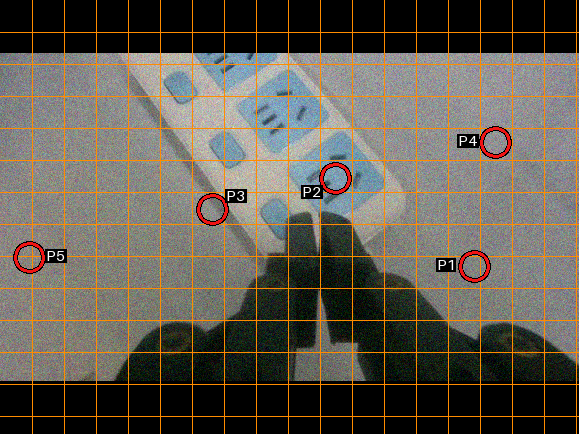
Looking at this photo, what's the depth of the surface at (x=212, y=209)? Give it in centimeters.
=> 16.7
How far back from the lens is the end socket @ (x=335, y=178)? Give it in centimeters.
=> 13.9
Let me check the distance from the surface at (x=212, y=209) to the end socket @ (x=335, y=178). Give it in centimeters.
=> 7.2
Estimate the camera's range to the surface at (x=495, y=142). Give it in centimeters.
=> 17.2
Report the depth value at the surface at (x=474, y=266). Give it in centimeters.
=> 15.9
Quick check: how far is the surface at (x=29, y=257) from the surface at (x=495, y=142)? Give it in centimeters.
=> 27.3
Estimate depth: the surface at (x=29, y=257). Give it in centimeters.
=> 16.4
